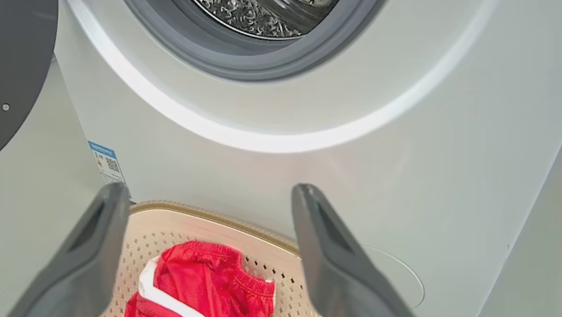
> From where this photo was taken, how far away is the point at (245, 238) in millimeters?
Approx. 482 mm.
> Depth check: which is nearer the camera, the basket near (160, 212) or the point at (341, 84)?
The point at (341, 84).
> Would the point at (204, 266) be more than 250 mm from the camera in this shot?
Yes.
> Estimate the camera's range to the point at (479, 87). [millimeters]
Approx. 322 mm.
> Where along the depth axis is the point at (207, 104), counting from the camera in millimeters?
Approx. 476 mm.
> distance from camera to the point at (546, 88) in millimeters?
Approx. 306 mm.
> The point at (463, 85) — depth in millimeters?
Approx. 326 mm.
